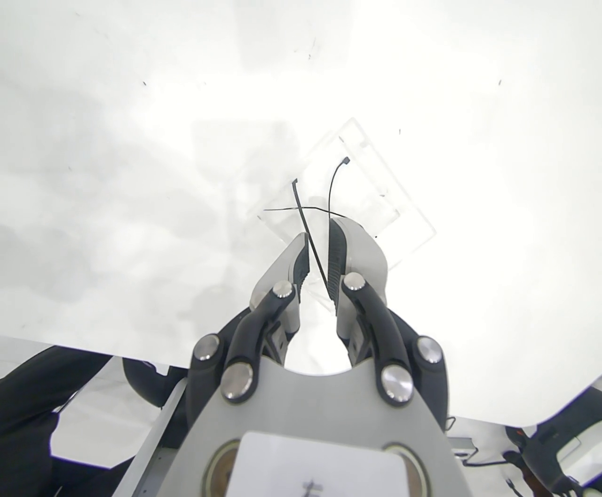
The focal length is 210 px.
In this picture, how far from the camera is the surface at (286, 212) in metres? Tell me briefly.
The camera is 0.166 metres from the surface at (286, 212).

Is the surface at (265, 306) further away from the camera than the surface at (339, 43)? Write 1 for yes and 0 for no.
0

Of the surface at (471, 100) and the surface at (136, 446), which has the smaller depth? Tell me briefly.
The surface at (471, 100), by the look of it.

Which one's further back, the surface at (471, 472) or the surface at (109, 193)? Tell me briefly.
That would be the surface at (471, 472).

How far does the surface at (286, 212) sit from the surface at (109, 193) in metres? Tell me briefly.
My estimate is 0.121 metres.

